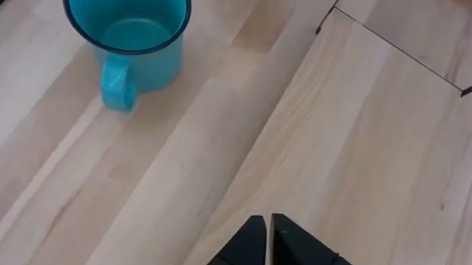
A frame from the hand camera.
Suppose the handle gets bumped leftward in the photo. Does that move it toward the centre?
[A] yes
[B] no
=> [B] no
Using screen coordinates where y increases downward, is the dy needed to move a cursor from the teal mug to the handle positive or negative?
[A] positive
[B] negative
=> [A] positive
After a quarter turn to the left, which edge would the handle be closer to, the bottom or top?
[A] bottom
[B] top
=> [A] bottom
